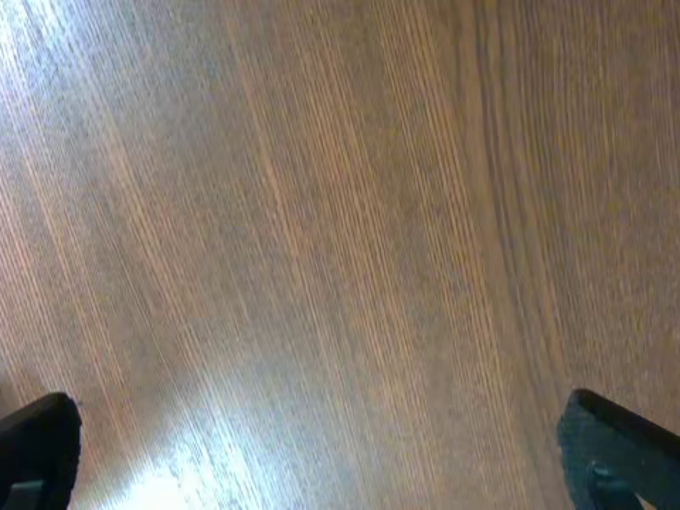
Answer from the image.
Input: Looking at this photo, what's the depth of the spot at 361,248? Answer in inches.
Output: 9.6 in
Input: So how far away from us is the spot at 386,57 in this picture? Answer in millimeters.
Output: 224 mm
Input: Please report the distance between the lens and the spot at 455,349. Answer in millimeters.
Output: 253 mm
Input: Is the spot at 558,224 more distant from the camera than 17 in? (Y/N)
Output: N
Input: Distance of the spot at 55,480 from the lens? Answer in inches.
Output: 3.2 in
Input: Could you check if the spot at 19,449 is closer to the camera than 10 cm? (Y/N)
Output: Y
